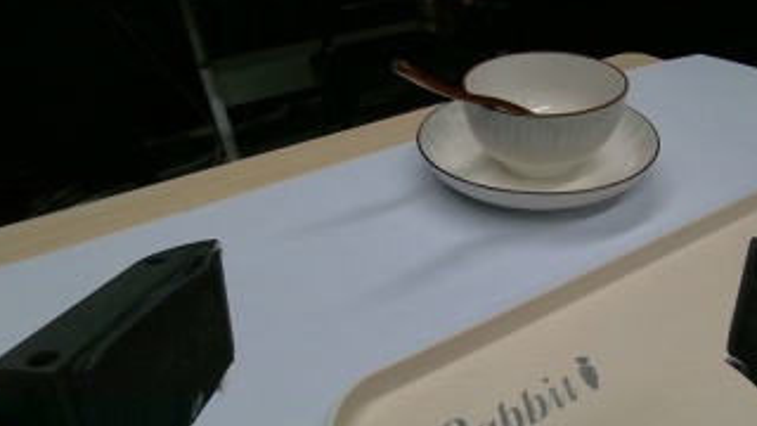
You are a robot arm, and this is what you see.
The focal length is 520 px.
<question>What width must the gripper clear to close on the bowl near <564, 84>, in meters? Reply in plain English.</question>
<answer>The width of the bowl near <564, 84> is 0.102 meters.</answer>
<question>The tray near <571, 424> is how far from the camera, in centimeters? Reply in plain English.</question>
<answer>The camera sees the tray near <571, 424> at a depth of 22.9 centimeters.</answer>
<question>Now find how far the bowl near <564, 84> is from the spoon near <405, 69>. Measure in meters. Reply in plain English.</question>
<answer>A string stretched from the spoon near <405, 69> to the bowl near <564, 84> would measure 0.172 meters.</answer>
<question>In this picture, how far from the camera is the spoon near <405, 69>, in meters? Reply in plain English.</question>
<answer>The camera sees the spoon near <405, 69> at a depth of 0.278 meters.</answer>
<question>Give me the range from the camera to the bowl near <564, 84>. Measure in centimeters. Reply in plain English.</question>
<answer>The range from the camera to the bowl near <564, 84> is 40.1 centimeters.</answer>
